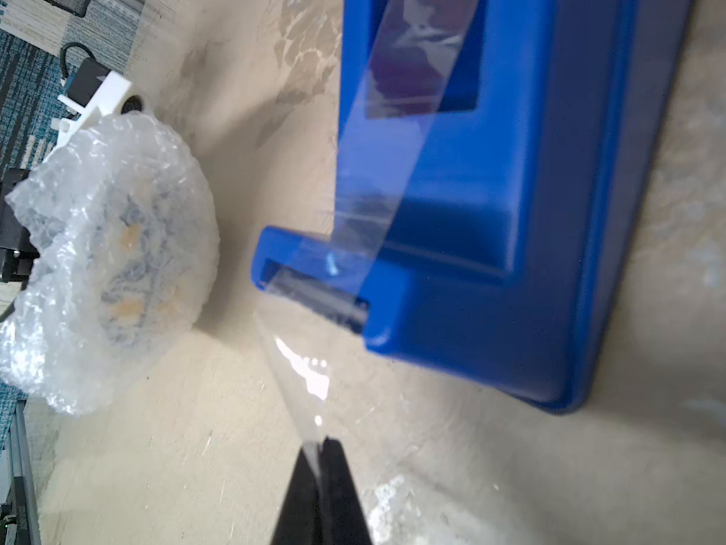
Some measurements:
Swinging the camera left or right: which one points it more away from the blue tape dispenser?
[A] right [B] left
[B]

Moving sideways, through which edge could the blue tape dispenser leave the frame only after the longer trip: left or right?
[A] left [B] right
[A]

To drag the bowl at pixel x=141, y=252 away from the centre of the photo, which way should it be pulled, right or left?
[A] left [B] right
[A]

